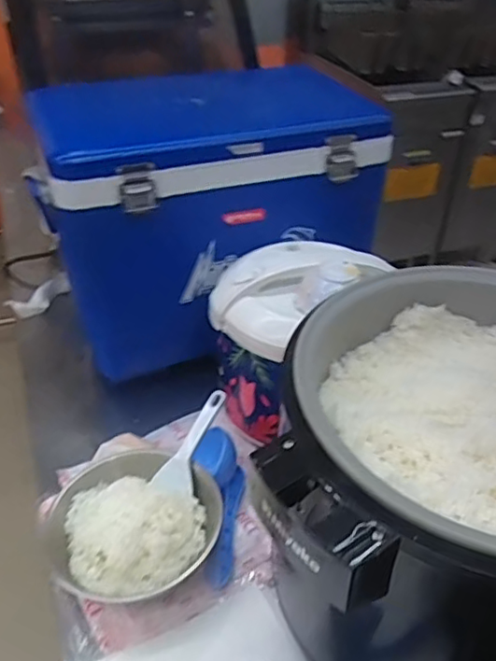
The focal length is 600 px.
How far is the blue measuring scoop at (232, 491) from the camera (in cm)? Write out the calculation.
Edges: (212, 426), (229, 583)
Real size ≈ 19.9 cm
Apparent size = √((229 - 212)² + (583 - 426)²) = 158 px
Depth = focal length · real size / apparent size = 600 · 19.9 / 158 = 75.6 cm
